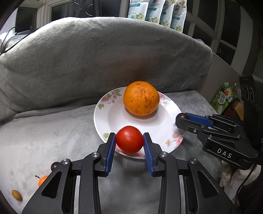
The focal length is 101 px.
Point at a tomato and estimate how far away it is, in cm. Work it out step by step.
Pixel: (129, 139)
Opposite edges: (120, 129), (139, 151)
Span in the image = sqrt((139 - 120)^2 + (151 - 129)^2) = 29 px
Real span ≈ 3.3 cm
Depth = focal length * real span / span in the image = 101 * 3.3 / 29 = 11.5 cm
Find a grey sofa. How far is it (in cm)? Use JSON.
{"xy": [49, 134], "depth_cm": 15.7}
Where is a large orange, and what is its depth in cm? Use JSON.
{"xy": [141, 98], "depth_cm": 18.3}
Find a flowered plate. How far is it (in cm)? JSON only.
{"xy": [107, 118], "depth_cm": 18.7}
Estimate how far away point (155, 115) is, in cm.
22.6
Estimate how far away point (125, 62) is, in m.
0.187
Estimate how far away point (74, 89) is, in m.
0.184
